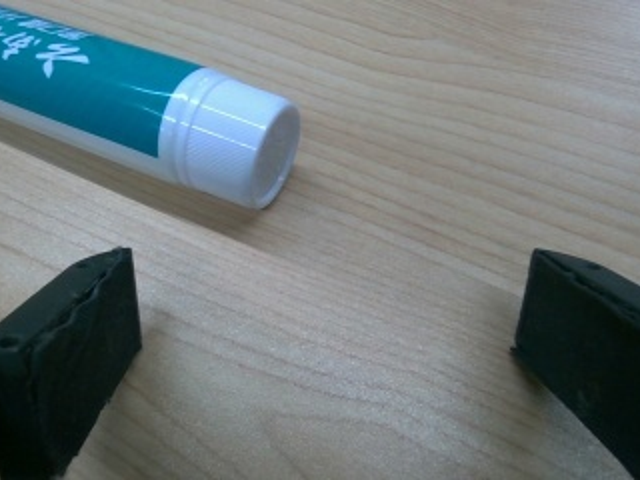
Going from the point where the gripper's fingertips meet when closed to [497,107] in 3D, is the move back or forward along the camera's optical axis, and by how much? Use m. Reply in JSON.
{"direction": "forward", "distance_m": 0.025}

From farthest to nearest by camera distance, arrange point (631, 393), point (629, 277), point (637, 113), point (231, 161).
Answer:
point (637, 113) → point (629, 277) → point (231, 161) → point (631, 393)

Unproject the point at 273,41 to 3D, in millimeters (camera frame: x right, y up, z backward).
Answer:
(-16, 67, -146)

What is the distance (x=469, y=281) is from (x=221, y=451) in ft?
0.229

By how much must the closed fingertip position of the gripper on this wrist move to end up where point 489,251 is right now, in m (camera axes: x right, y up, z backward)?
(0.042, 0.004, -0.002)

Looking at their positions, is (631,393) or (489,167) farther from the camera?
(489,167)

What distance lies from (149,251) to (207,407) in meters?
0.041

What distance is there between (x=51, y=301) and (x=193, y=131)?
1.86 inches

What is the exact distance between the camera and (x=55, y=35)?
10.6 cm

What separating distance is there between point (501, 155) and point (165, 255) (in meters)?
0.098

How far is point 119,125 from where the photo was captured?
0.316ft

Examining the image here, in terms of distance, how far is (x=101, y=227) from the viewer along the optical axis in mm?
110

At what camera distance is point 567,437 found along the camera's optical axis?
0.096 metres

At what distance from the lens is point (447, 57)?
147 millimetres

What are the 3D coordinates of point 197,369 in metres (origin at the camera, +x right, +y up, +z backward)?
(-0.028, -0.029, -0.096)

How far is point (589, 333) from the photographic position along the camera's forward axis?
7.2cm

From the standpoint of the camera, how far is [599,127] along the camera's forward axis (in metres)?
0.136

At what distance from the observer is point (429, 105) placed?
136 mm

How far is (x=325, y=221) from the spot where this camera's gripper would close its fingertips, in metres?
0.012

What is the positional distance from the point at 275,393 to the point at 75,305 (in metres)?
0.049

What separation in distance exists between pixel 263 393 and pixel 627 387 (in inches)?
2.56

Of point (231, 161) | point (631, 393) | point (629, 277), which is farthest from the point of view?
point (629, 277)

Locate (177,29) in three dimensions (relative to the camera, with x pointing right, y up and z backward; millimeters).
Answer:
(-50, 73, -147)

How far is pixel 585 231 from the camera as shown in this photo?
11.9 centimetres

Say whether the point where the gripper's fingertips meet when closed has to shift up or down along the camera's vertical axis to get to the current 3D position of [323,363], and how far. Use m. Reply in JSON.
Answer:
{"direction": "down", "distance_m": 0.021}

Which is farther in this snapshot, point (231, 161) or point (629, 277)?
point (629, 277)

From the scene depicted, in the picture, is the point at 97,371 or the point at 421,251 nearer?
the point at 97,371
